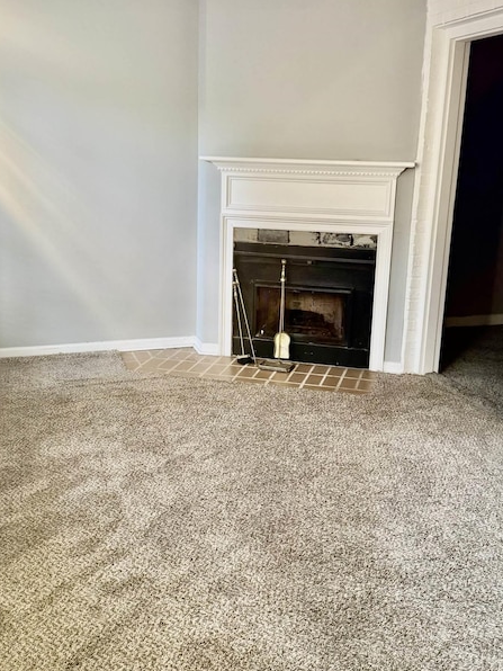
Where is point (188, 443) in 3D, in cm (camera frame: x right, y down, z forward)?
(-32, 54, 317)

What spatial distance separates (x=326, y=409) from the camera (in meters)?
3.64

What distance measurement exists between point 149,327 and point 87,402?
3.87 feet

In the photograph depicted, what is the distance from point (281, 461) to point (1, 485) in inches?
49.1

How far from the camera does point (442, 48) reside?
12.3 feet

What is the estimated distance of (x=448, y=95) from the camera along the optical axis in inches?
149

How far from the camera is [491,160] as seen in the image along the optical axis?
5.20 metres

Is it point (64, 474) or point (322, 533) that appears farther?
point (64, 474)

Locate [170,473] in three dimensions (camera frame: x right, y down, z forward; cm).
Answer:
(-37, 62, 287)

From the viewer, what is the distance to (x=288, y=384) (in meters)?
4.05

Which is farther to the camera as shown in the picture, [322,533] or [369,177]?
[369,177]

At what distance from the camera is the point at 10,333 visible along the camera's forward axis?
449 centimetres

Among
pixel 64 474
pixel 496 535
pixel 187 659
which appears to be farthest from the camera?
pixel 64 474

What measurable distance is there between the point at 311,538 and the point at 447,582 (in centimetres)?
51

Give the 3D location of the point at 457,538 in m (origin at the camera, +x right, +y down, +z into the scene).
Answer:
(0.79, 0.78, 2.39)

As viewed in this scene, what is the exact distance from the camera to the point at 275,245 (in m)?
4.33

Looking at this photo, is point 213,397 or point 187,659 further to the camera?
point 213,397

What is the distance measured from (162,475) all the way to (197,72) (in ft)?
9.56

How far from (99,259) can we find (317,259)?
1583 mm

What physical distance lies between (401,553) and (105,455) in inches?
57.8

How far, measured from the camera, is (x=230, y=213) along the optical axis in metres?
4.34

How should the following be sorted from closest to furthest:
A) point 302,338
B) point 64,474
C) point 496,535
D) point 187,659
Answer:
point 187,659, point 496,535, point 64,474, point 302,338

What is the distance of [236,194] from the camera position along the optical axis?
14.1ft
